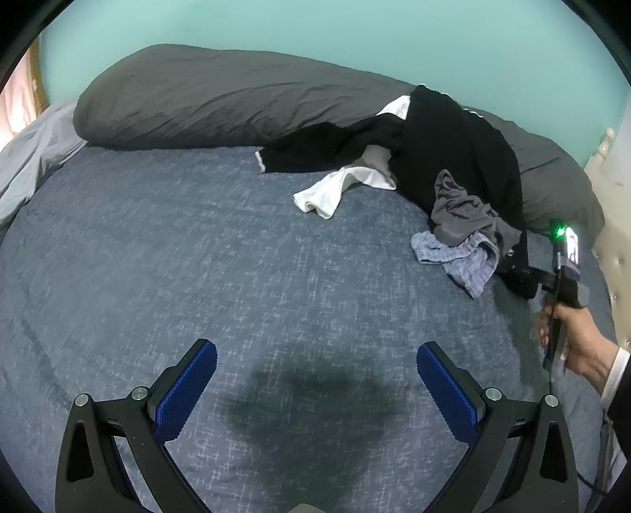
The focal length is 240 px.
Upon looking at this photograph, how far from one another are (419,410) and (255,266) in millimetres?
265

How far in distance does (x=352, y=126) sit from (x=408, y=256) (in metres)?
0.247

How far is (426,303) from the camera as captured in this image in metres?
0.314

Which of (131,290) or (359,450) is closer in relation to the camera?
(359,450)

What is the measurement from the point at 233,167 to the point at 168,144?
7.44 inches

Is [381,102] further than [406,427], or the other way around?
[381,102]

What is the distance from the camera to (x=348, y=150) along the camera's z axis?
0.403 m

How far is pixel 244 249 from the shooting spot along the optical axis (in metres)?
0.313

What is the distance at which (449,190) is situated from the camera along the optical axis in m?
0.387

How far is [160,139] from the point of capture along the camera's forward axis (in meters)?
0.395

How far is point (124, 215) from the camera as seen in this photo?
1.022ft

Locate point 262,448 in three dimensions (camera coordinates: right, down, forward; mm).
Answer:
(-52, 170, 182)

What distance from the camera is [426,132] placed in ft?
1.233

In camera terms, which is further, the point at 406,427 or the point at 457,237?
the point at 457,237

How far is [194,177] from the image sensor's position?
38.2cm

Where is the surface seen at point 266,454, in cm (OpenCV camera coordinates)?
(-4.8, 17.6, 17.9)

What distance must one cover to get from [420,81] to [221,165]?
24.14 inches

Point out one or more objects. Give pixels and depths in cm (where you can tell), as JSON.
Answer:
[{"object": "cream headboard", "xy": [615, 244]}, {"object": "blue bedspread", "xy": [196, 256], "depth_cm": 29.3}, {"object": "pale grey sheet", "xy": [35, 157]}, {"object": "grey garment", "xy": [465, 213], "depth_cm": 37.1}, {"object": "turquoise wall", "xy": [316, 31]}, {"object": "long dark grey pillow", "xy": [205, 99], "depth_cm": 35.9}]
